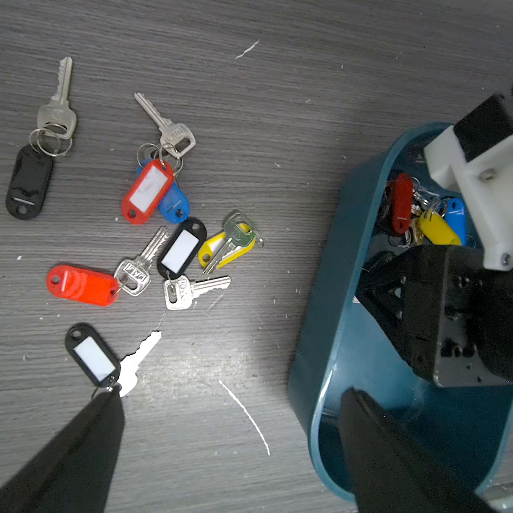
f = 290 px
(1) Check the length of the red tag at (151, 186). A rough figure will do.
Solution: 2 inches
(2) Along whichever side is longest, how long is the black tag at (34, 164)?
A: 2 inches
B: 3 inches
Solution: A
